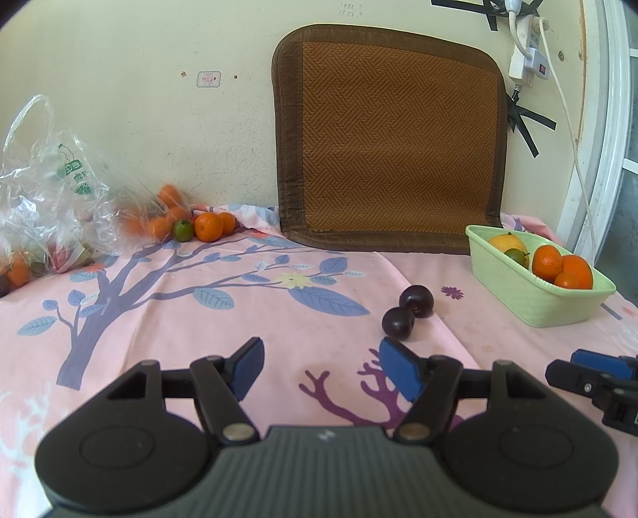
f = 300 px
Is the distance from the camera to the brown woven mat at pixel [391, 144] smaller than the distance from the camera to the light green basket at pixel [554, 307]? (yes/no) no
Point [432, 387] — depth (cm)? around 8.1 cm
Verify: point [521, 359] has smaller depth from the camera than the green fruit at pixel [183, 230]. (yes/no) yes
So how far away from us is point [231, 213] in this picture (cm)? around 39.2 cm
